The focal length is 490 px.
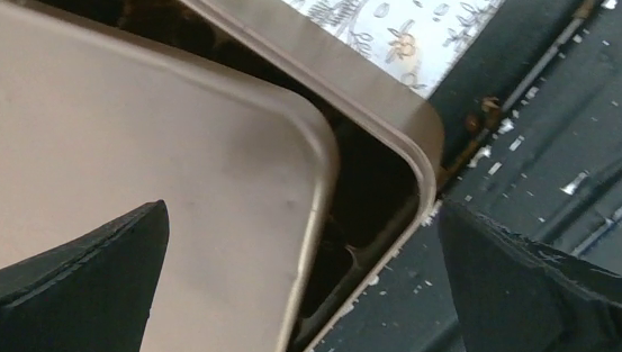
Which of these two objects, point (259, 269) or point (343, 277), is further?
point (343, 277)

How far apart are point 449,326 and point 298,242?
0.407 feet

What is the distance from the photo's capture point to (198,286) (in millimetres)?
186

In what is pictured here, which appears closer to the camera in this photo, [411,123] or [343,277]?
[411,123]

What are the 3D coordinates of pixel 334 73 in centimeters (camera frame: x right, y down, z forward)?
(0.8, -3.6, 16.9)

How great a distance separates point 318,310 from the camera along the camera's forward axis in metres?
0.268

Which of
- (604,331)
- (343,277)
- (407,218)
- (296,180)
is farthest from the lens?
(343,277)

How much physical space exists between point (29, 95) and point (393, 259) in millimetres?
172

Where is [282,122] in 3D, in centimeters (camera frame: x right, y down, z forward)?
(-0.8, -1.6, 14.4)

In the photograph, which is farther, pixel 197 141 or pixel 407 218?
pixel 407 218

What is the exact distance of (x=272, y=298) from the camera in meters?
0.173

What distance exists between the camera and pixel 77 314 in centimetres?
9.3

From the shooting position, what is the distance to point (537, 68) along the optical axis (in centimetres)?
18.7

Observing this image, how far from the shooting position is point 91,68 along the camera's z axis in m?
0.162

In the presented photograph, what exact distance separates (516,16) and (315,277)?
158mm

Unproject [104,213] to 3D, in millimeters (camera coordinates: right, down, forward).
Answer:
(-81, 14, 190)

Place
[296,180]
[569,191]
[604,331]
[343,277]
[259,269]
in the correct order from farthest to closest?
[343,277] > [569,191] > [259,269] > [296,180] > [604,331]

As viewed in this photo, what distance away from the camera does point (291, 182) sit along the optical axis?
0.492ft

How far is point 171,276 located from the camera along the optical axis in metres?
0.190

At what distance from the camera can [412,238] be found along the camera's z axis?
231mm

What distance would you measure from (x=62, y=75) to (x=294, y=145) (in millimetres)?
90

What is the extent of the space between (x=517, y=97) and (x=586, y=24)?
3.6cm

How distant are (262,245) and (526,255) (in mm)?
90
